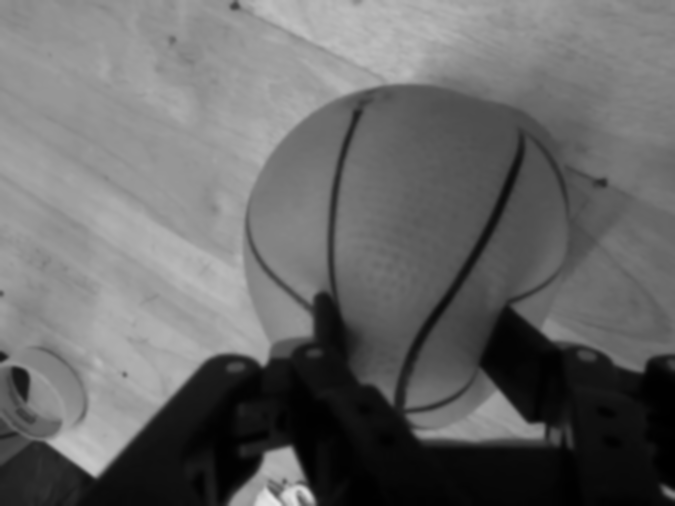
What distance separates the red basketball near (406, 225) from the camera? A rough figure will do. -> about 144 millimeters
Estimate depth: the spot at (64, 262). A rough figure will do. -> about 405 millimeters
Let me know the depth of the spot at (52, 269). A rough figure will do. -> about 413 millimeters
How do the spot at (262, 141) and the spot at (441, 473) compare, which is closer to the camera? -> the spot at (441, 473)
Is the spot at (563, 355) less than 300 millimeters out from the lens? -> yes
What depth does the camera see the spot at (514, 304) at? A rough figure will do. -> about 158 millimeters
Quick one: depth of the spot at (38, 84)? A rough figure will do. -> about 352 millimeters
